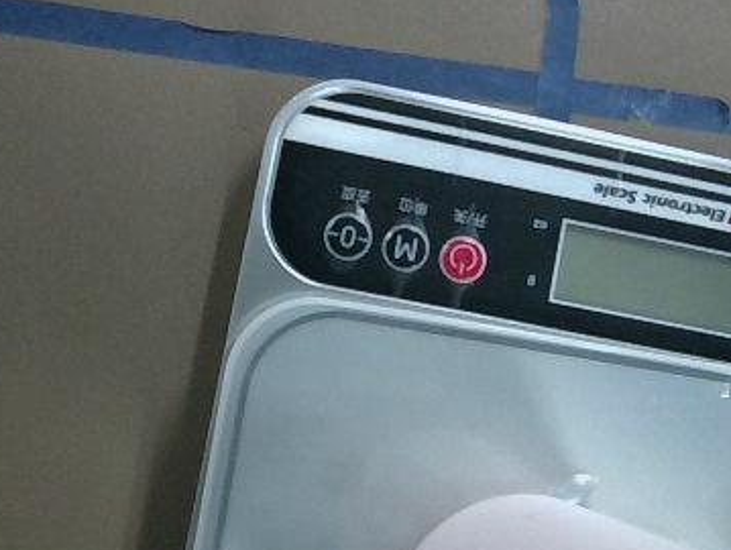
### Distance of the point at (528,532) from the lens (millimeters)? Leave out the unit.
200

### Under 600 mm from the camera, the point at (713,278)? (yes/no)
yes

### Quick one: depth of the point at (288,3) (millimeters)? Leave out the unit.
252

### Give me the depth of the point at (241,534). Answer in millimeters. Leave out the unit.
213

### What depth does the camera see the point at (167,449) at (millimeters)? Leave out the unit.
245

### Does the point at (646,1) fall at a range of less than 490 mm from the camera? (yes/no)
yes

